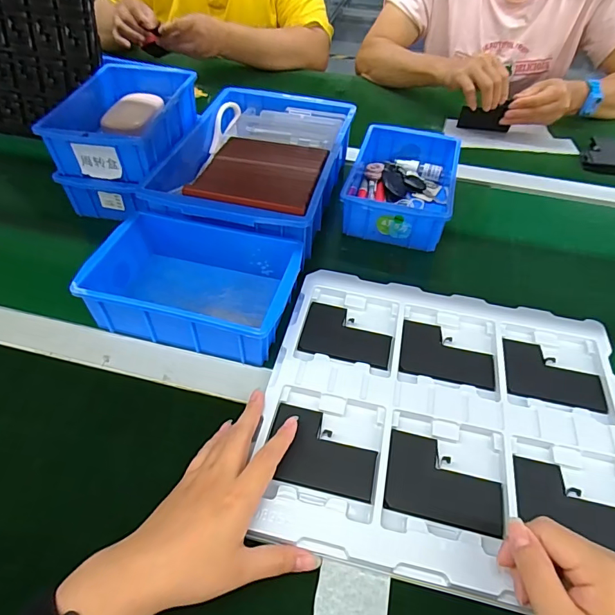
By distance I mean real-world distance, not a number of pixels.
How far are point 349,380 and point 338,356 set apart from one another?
3.5 centimetres

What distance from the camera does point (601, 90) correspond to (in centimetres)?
78.8

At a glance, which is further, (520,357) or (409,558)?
(520,357)

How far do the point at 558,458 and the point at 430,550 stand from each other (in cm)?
14.2

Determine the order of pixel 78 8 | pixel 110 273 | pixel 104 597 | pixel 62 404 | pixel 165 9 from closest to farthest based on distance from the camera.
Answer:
pixel 104 597 → pixel 62 404 → pixel 110 273 → pixel 78 8 → pixel 165 9

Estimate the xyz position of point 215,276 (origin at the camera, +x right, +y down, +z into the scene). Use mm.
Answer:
(-110, -37, 525)

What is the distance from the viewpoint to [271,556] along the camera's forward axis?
30.8cm

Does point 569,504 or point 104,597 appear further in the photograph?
point 569,504

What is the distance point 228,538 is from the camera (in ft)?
0.974

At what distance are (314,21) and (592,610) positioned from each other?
1086 mm

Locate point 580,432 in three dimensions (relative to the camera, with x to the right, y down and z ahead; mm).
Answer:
(237, 109, 381)

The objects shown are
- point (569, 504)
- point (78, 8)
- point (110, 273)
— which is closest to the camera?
point (569, 504)

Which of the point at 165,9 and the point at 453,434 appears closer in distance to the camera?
the point at 453,434

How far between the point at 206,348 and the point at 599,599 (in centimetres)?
35.4

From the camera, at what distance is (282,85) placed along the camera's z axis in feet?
2.961

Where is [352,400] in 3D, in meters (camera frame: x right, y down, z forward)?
(0.040, 0.084, 0.396)

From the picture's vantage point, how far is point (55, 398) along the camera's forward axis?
41.4 centimetres

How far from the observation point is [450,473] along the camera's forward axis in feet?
1.179

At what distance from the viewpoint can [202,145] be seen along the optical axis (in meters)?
0.631

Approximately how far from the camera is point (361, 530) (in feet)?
1.062

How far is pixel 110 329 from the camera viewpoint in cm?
45.5

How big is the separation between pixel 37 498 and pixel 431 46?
1.099 m

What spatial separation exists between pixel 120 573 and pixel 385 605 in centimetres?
17.9
